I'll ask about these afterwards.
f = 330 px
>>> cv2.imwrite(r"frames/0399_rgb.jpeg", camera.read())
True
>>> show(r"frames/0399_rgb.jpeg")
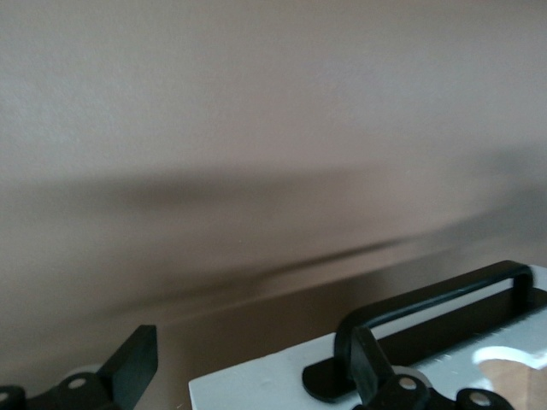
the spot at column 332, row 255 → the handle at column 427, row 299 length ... 15.2 cm
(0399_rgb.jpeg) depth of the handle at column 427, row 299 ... 20.1 cm
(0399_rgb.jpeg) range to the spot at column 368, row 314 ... 19.2 cm
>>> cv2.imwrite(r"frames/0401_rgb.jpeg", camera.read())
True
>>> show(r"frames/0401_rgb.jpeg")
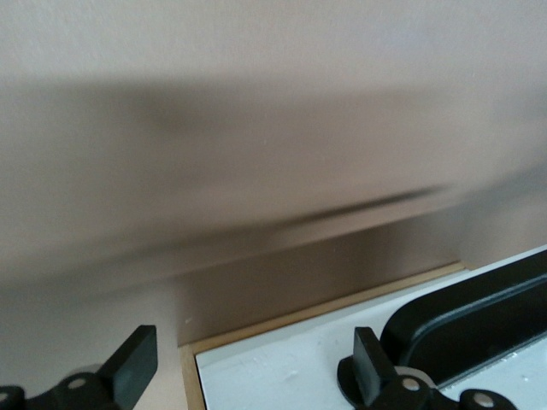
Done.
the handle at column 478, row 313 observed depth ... 17.8 cm
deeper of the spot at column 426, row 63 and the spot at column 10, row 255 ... the spot at column 426, row 63
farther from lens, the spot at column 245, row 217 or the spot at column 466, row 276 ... the spot at column 466, row 276
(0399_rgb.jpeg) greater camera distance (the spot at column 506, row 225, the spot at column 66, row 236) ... the spot at column 506, row 225
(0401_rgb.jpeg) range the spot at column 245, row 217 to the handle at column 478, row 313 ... 16.5 cm
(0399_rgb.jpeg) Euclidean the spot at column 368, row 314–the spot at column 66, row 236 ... 21.6 cm
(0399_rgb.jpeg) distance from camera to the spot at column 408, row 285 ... 41.1 cm
